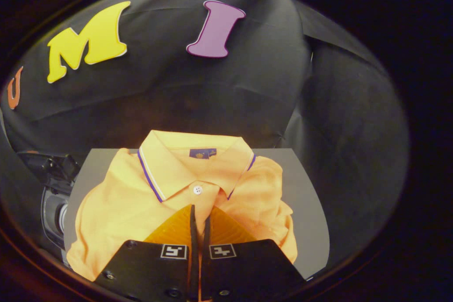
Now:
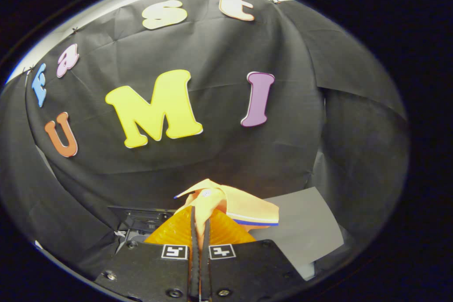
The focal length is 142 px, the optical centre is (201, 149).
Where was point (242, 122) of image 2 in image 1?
[187, 47]
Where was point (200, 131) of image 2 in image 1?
[123, 52]
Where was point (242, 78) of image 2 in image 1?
[197, 4]
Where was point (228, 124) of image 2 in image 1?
[167, 50]
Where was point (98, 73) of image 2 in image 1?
out of view
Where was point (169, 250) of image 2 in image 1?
on the gripper
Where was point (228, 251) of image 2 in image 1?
on the gripper
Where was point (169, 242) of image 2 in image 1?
on the gripper
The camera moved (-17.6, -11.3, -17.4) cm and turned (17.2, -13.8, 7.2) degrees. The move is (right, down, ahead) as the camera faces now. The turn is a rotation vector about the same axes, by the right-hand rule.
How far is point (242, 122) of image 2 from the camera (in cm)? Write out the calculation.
Match in image 1: (187, 47)
Lens distortion: too large to triangulate
Estimated depth ≈ 58.4 cm
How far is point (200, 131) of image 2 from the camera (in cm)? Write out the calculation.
Match in image 1: (123, 52)
Lens distortion: too large to triangulate
Estimated depth ≈ 57.2 cm
